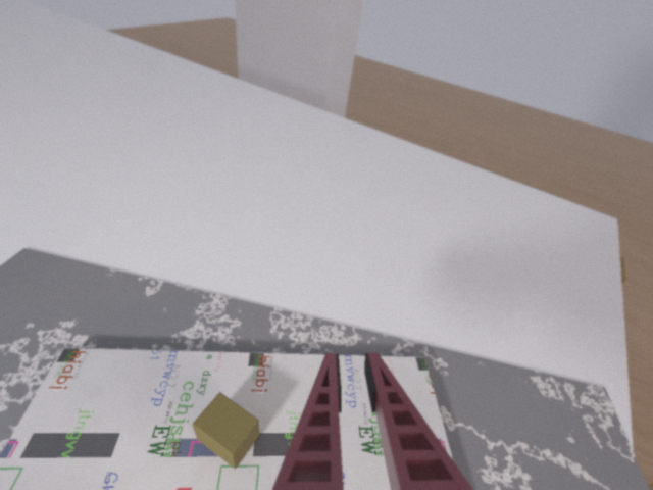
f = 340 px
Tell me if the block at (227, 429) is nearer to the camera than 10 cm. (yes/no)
no
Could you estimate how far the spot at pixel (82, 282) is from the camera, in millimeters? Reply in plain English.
From the lens, the spot at pixel (82, 282) is about 255 mm away.
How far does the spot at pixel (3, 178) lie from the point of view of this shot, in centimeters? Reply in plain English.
From where the picture was taken, the spot at pixel (3, 178) is about 33.7 cm away.
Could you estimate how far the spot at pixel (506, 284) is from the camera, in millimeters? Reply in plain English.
From where the picture was taken, the spot at pixel (506, 284) is about 313 mm away.
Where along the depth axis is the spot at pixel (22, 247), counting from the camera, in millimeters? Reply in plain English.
Seen from the camera, the spot at pixel (22, 247) lies at a depth of 275 mm.
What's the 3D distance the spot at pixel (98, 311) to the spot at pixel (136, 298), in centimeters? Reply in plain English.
Measured in 3D, the distance from the spot at pixel (98, 311) to the spot at pixel (136, 298) is 2.4 cm.
